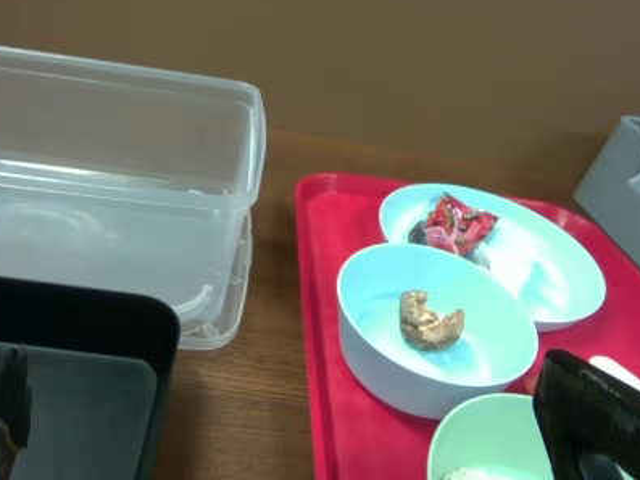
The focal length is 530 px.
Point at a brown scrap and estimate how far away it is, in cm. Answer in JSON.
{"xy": [431, 321], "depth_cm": 33.1}
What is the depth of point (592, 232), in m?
0.50
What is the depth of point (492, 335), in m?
0.33
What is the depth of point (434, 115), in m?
0.61
